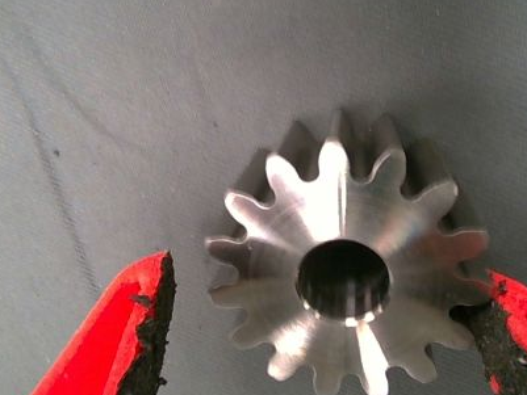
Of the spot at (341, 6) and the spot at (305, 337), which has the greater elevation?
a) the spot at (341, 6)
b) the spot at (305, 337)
b
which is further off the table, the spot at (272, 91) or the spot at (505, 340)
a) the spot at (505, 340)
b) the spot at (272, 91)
a
